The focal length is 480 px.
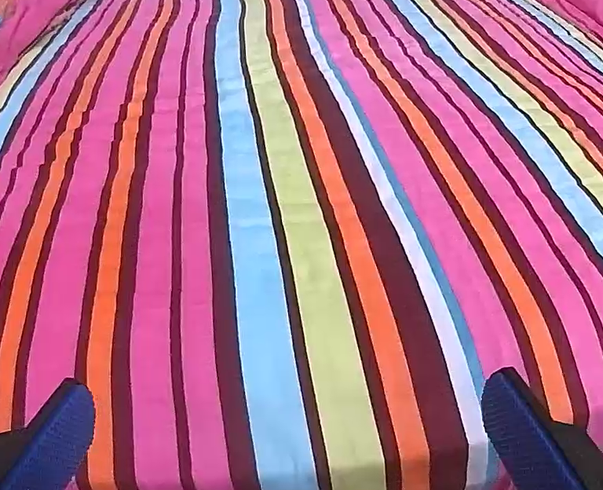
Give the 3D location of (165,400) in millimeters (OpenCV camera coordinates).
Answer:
(-77, 88, 256)

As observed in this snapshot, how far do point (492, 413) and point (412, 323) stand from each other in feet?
0.596

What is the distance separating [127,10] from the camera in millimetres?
707

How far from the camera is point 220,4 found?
0.694 m

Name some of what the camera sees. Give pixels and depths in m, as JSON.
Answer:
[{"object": "striped bedspread", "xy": [288, 174], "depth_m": 0.385}]

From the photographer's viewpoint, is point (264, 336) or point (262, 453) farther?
point (264, 336)

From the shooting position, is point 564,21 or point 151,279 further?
point 564,21

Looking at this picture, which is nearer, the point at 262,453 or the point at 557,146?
the point at 262,453

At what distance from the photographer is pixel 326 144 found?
1.354 ft

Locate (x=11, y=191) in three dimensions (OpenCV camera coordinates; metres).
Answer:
(-0.265, -0.050, 0.385)

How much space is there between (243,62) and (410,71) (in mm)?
191

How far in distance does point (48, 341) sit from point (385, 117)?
34.7cm

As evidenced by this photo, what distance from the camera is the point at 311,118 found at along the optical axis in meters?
0.443

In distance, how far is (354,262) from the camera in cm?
31.9

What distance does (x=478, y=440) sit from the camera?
0.243 m

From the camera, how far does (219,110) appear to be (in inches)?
18.04

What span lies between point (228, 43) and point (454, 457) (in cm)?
52.8

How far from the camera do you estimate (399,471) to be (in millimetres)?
240
